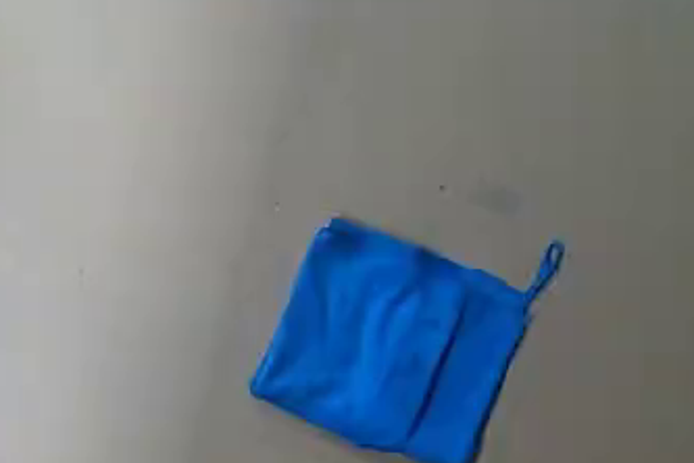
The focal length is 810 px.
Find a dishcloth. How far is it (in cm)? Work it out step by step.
Location: (401, 347)
Edges: (297, 274), (507, 366)
Span in pixels = √((507 − 297)² + (366 − 274)²) = 229 px
Real span ≈ 17.1 cm
Depth = focal length × real span / span in pixels = 810 × 17.1 / 229 = 60.5 cm
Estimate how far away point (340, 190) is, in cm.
59.8
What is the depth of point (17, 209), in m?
0.607
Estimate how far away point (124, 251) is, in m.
0.607
